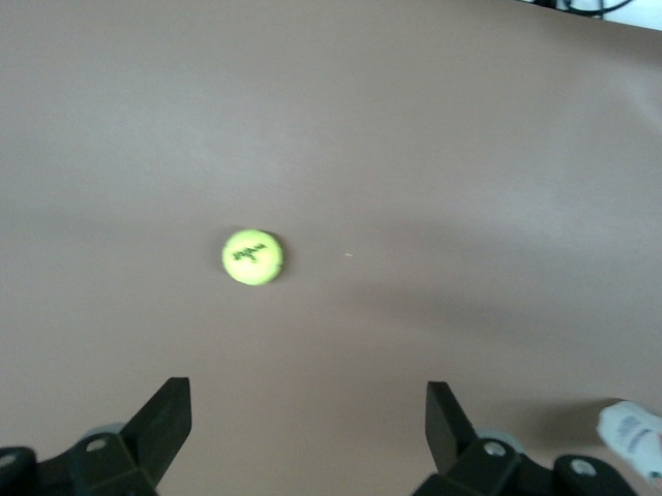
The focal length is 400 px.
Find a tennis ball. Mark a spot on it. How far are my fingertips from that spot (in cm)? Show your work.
Where the fingertips would meet: at (309, 403), depth ≈ 16.4 cm
Tennis ball: at (251, 257), depth ≈ 47.8 cm
Ahead = object depth - fingertip depth = 47.8 - 16.4 = 31.4 cm
Right of the fingertips ≈ -8.8 cm
Down from the fingertips ≈ -5.6 cm
Straight-line distance = sqrt(ahead^2 + right^2 + down^2) = sqrt(31.4^2 + (-8.8)^2 + (-5.6)^2) = 33.1 cm
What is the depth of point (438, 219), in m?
0.53
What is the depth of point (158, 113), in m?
0.51
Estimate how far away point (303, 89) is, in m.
0.51
